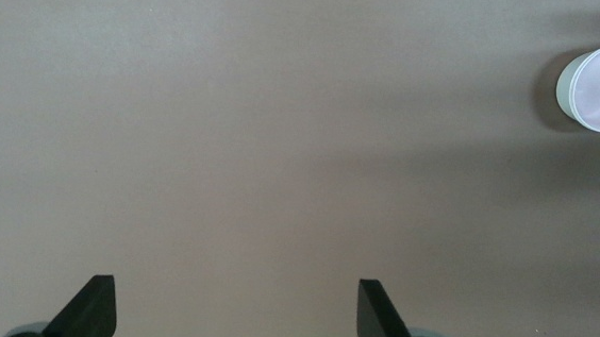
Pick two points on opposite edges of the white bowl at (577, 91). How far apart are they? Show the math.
True span ≈ 8.8 cm
Edges: (578, 57), (578, 121)
Apparent span = 121 - 57 = 64 px
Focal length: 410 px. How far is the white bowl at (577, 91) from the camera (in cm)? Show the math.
Distance from the camera = focal length × true span / apparent span = 410 × 8.8 / 64 = 56.4 cm
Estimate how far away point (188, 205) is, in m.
0.64
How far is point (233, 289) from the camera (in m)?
0.67
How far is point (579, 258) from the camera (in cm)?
64.0
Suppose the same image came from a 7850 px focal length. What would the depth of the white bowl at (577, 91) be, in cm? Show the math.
Distance from the camera = focal length × true span / apparent span = 7850 × 8.8 / 64 = 1079.4 cm
